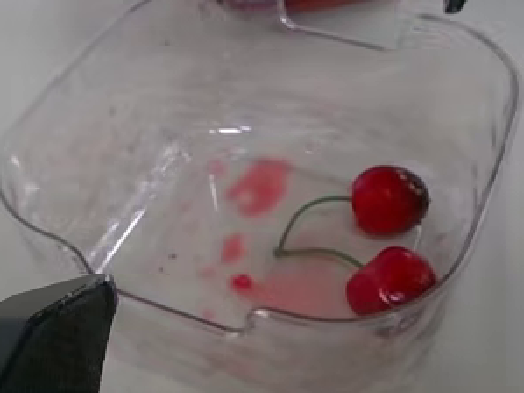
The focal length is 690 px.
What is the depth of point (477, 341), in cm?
24.2
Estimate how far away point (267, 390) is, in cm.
23.3
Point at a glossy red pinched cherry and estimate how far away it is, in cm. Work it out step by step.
Pixel: (389, 193)
Endpoints: (352, 207), (426, 192)
Apparent span = sqrt((426 - 352)^2 + (207 - 192)^2) = 76 px
Real span ≈ 3.0 cm
Depth = focal length * real span / apparent span = 690 * 3.0 / 76 = 27.2 cm
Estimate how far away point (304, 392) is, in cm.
23.2
